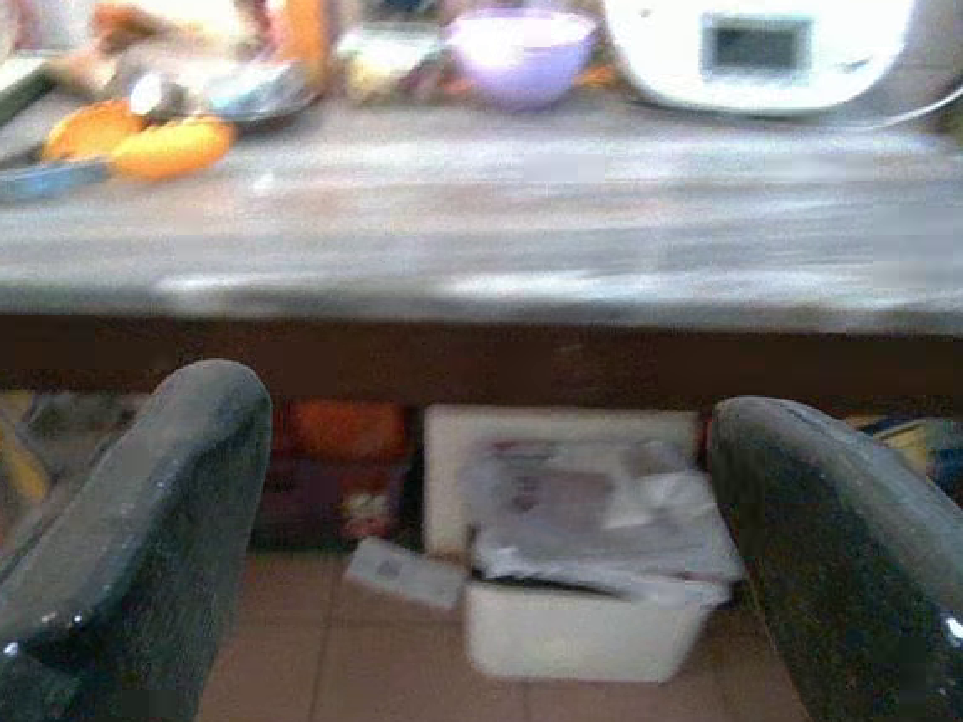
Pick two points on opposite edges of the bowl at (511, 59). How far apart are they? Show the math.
True span ~ 12.7 cm
Edge pixels: (456, 59), (588, 59)
Apparent span = 588 - 456 = 132 px
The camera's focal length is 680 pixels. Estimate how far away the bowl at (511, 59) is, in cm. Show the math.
Depth = focal length * true span / apparent span = 680 * 12.7 / 132 = 65.4 cm
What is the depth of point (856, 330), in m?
0.352
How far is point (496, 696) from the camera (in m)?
0.900
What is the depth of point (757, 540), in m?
0.087
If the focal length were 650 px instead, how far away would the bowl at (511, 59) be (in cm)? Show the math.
Depth = focal length * true span / apparent span = 650 * 12.7 / 132 = 62.5 cm
